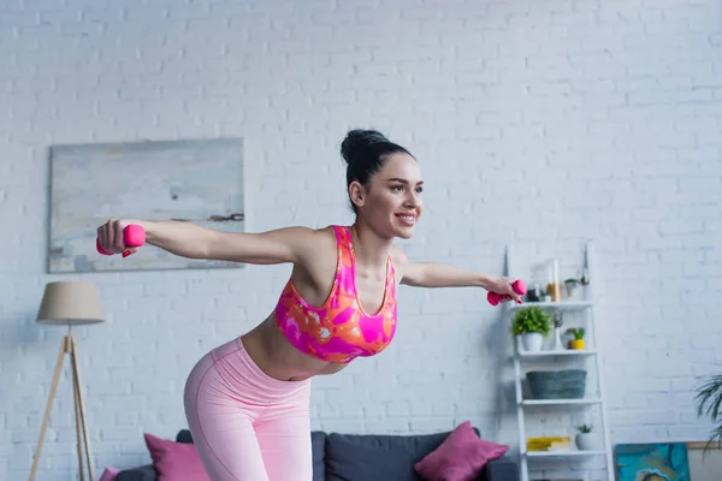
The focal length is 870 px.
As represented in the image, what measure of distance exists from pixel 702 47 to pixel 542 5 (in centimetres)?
95

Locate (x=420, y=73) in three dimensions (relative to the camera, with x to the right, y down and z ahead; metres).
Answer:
(0.35, -0.99, 5.13)

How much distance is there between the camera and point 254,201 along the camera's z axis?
5.08 m

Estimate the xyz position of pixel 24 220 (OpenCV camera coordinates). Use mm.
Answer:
(-2010, -119, 5184)

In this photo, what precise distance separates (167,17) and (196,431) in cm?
375

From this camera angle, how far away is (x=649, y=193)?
195 inches

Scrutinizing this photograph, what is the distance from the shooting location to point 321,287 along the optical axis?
83.4 inches

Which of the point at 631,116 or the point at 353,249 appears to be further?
the point at 631,116

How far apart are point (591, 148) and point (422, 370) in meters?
1.61

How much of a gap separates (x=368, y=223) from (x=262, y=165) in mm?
2977

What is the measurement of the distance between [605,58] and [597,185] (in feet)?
2.49

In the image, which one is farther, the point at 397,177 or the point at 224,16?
the point at 224,16

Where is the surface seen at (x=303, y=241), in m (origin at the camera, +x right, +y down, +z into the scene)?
(-0.14, 0.00, 2.10)

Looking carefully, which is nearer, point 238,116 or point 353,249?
point 353,249

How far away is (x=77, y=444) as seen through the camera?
4773mm

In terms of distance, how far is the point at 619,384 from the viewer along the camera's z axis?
4.81m

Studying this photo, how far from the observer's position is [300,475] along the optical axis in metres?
2.21

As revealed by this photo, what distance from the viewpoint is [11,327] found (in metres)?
5.07

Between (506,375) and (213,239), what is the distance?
3.24 m

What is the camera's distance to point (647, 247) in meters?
4.90

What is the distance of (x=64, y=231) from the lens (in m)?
5.13
